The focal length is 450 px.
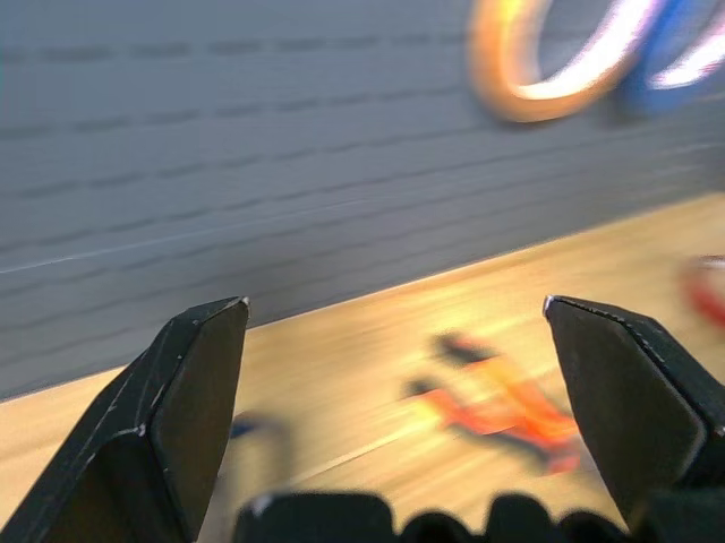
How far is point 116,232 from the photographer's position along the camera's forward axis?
19.8 centimetres

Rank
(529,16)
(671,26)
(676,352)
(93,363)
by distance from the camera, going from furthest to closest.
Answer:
(93,363) → (671,26) → (529,16) → (676,352)

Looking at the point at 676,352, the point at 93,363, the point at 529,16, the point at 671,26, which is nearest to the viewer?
the point at 676,352

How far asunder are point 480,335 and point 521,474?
91mm

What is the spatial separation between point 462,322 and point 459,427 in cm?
7.5

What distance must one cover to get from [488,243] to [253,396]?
0.195m

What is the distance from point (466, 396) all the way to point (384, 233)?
4.37 inches

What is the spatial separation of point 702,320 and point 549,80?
0.772 feet

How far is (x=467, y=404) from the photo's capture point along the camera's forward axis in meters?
0.268

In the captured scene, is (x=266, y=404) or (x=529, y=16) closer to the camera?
(x=529, y=16)

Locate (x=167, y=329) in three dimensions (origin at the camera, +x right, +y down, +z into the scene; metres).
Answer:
(-0.033, 0.010, 0.077)

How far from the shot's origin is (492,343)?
0.300m

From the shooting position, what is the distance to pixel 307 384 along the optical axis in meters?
0.268

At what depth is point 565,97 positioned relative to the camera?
0.738ft

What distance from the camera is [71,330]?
0.761 ft

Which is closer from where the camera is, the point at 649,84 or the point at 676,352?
the point at 676,352

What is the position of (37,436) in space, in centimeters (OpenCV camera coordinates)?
(-17.3, 8.8, 23.8)

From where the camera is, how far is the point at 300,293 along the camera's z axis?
11.16 inches

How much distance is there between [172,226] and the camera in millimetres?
208

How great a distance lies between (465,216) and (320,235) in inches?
3.93

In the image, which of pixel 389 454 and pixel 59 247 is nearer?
pixel 59 247

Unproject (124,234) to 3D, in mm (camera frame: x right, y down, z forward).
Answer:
(-106, -17, 201)

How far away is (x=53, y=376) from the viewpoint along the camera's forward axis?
0.252 meters
